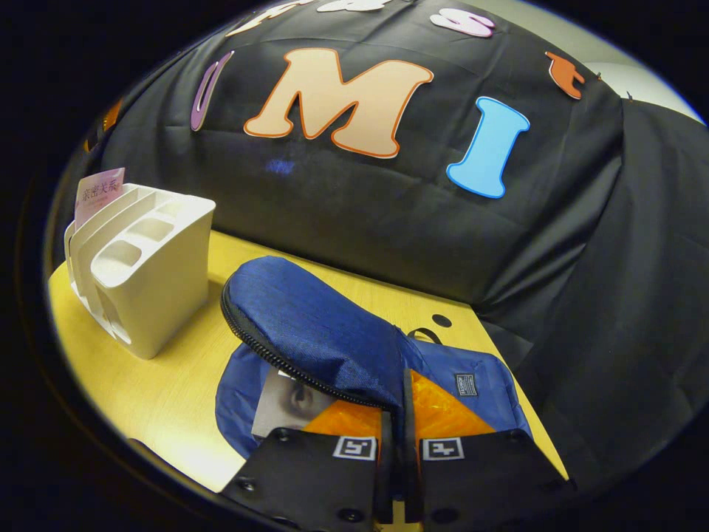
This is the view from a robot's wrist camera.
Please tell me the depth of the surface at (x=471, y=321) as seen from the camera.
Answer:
527mm
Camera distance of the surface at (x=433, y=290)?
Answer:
589mm
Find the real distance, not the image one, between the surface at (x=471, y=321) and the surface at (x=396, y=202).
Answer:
379mm
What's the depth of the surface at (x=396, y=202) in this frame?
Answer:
498mm
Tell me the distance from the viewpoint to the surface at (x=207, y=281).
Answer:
396mm
